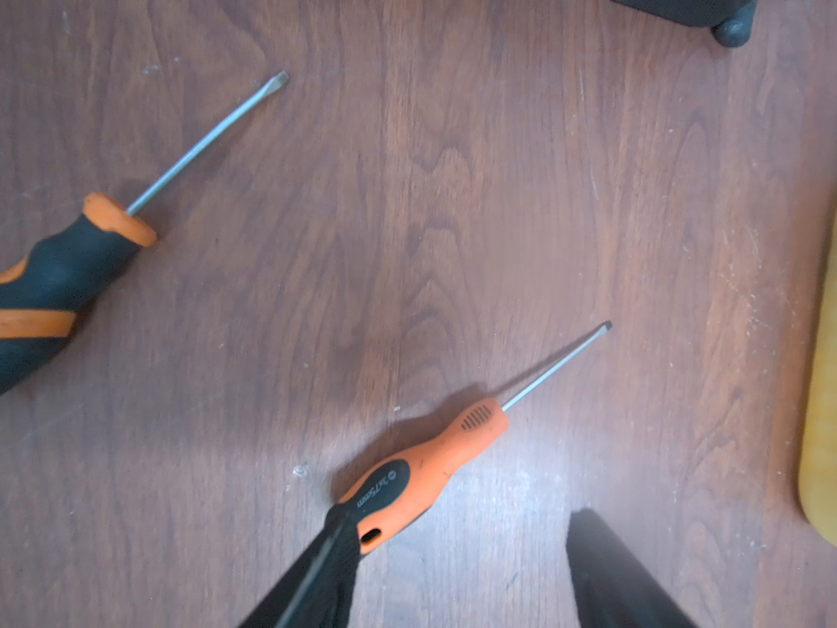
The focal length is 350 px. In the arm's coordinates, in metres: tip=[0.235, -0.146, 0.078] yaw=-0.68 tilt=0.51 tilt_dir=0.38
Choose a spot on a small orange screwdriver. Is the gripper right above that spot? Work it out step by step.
Small orange screwdriver: at (423, 468)
Spot straight below the gripper: (433, 452)
Error right in the image ≈ -0.004 m
Error up in the image ≈ -0.005 m
Image right, in the arm's axes = (cos(yaw), sin(yaw)) = (cos(-0.68), sin(-0.68)) = (0.778, -0.629)
Image up, in the arm's axes = (-sin(yaw), cos(yaw)) = (0.629, 0.778)
Move = error right × image right + error up × image up = -0.004 × (0.778, -0.629) + (-0.005) × (0.629, 0.778) = (-0.006, -0.001) m
Target = tip + move = (0.235, -0.146) + (-0.006, -0.001) = (0.229, -0.147) m
Length of the move = √((-0.006)² + (-0.001)²) = 0.006 m
Lined up (within 0.02 m)? 0.006 < 0.02, so yes
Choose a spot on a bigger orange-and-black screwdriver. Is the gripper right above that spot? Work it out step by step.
Bigger orange-and-black screwdriver: at (54, 271)
Spot straight below the gripper: (433, 452)
Error right in the image ≈ -0.120 m
Error up in the image ≈ 0.067 m
Image right, in the arm's axes = (cos(yaw), sin(yaw)) = (cos(-0.68), sin(-0.68)) = (0.778, -0.629)
Image up, in the arm's axes = (-sin(yaw), cos(yaw)) = (0.629, 0.778)
Move = error right × image right + error up × image up = -0.120 × (0.778, -0.629) + 0.067 × (0.629, 0.778) = (-0.051, 0.128) m
Target = tip + move = (0.235, -0.146) + (-0.051, 0.128) = (0.184, -0.018) m
Length of the move = √((-0.051)² + 0.128²) = 0.138 m
Lined up (within 0.02 m)? 0.138 ≥ 0.02, so no
